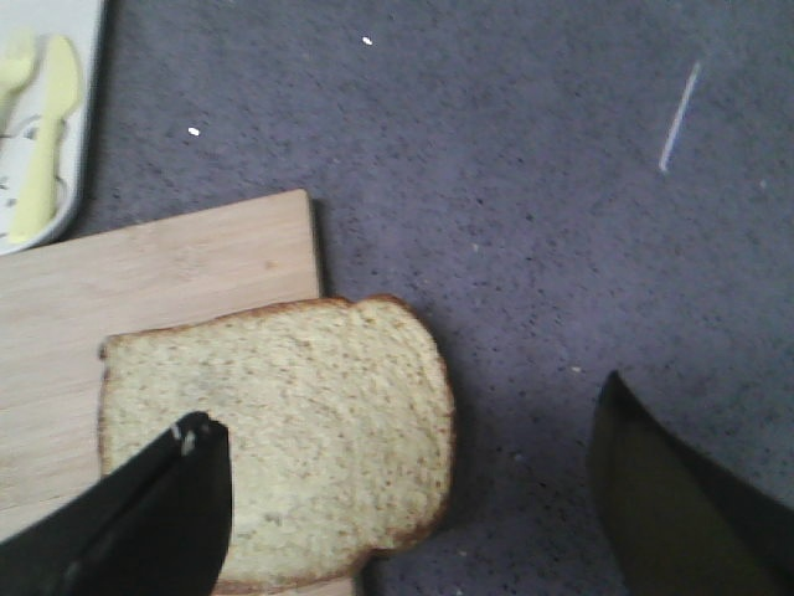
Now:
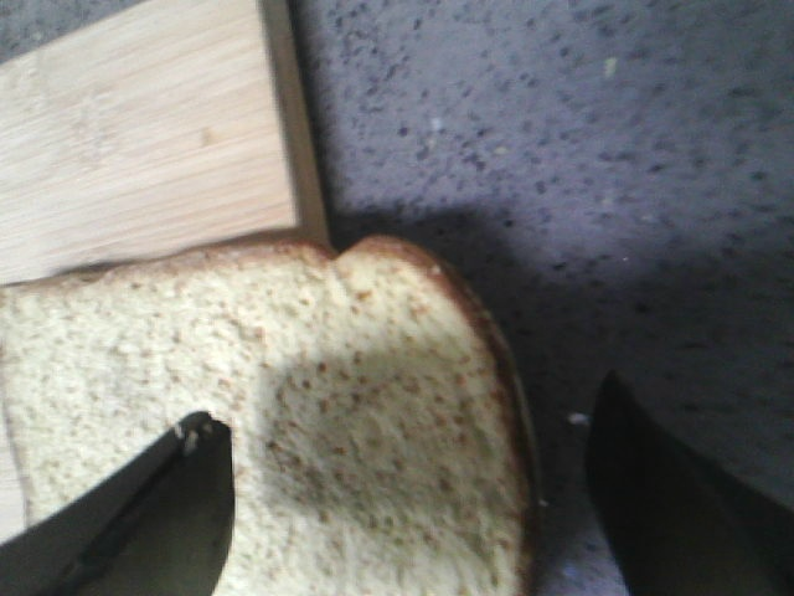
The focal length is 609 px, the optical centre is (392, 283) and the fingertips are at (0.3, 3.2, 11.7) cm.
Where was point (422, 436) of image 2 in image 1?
[399, 383]
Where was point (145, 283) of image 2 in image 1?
[237, 323]
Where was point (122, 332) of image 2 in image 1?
[213, 351]
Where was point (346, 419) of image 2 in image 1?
[358, 380]
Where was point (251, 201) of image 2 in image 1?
[294, 294]
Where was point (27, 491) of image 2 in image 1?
[105, 468]
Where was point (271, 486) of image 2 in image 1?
[309, 423]
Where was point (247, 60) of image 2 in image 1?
[299, 231]
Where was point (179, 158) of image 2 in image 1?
[248, 275]
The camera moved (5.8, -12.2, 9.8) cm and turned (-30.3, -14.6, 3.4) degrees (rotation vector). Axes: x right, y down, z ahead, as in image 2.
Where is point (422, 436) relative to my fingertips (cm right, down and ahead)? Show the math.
Match in image 1: (399, 383)
Lens distortion: small
Corrected for the turn = (399, 383) rotated by (30.3, 14.6, -3.4) degrees = (563, 39)
Disparity in y = 39 - 436 = -397 px
Pixels from centre = 39 - 283 = -244 px
Depth = (focal length * move down - pixels from centre * move ahead) / disparity = (609 * (-12.2) - (-244) * 9.8) / (-397) = (-7429.8 - (-2391.2)) / (-397) = -5038.6 / (-397) = 12.7 cm
Right of the camera = (x - centre x) * depth / focal length = (422 - 392) * 12.7 / 609 = 0.6 cm
Down from the camera = (y - centre y) * depth / focal length = (436 - 283) * 12.7 / 609 = 3.2 cm
From the fingertips = (right, down, depth) - fingertips = (0.6, 3.2, 12.7) - (0.3, 3.2, 11.7) = (0.3, 0.0, 1.0) cm
Would closing now pinch that exact spot? maybe
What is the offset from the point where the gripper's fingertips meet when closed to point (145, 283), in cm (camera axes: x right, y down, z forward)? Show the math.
Match in image 1: (237, 323)
Lens distortion: small
Corrected for the turn = (237, 323) rotated by (30.3, 14.6, -3.4) degrees = (383, -13)
Disparity in y = -13 - 283 = -296 px
Pixels from centre = -13 - 283 = -296 px
Depth = (focal length * move down - pixels from centre * move ahead) / disparity = (609 * (-12.2) - (-296) * 9.8) / (-296) = (-7429.8 - (-2900.8)) / (-296) = -4529 / (-296) = 15.3 cm
Right of the camera = (x - centre x) * depth / focal length = (145 - 392) * 15.3 / 609 = -6.2 cm
Down from the camera = (y - centre y) * depth / focal length = (283 - 283) * 15.3 / 609 = 0.0 cm
From the fingertips = (right, down, depth) - fingertips = (-6.2, 0.0, 15.3) - (0.3, 3.2, 11.7) = (-6.5, -3.2, 3.6) cm
Would closing now pinch that exact spot? no
